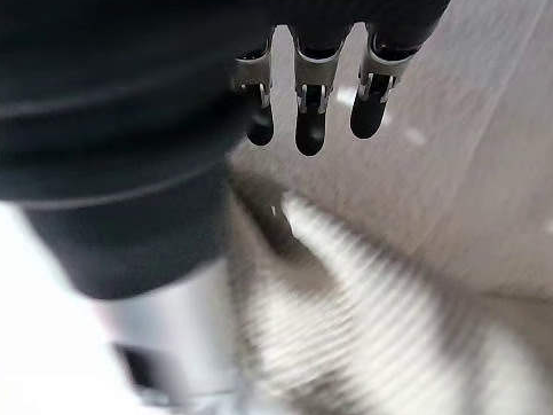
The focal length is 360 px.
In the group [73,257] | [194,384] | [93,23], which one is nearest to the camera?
[93,23]

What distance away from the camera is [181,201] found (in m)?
0.07

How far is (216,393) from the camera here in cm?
12.5

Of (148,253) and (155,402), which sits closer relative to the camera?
(148,253)

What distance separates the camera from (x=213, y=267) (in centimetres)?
9.1

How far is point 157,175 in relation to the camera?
6.4 cm

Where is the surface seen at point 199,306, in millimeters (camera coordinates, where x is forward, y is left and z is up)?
(95, 21, -27)

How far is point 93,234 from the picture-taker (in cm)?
7.1

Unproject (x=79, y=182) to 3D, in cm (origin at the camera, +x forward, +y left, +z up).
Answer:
(6.1, 3.3, 0.4)

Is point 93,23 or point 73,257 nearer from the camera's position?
point 93,23

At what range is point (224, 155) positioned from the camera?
7.3cm

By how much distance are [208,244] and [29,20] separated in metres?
0.05

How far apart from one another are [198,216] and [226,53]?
0.03 m

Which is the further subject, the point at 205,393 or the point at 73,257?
the point at 205,393

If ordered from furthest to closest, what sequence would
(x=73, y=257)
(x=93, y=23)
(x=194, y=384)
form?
1. (x=194, y=384)
2. (x=73, y=257)
3. (x=93, y=23)

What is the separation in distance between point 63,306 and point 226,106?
0.364ft

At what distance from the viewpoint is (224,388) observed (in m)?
0.13

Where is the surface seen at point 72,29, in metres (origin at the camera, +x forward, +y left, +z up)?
(0.048, 0.027, 0.023)

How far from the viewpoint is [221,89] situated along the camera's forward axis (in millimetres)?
67

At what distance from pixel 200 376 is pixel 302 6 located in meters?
0.11

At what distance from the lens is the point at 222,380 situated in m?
0.12
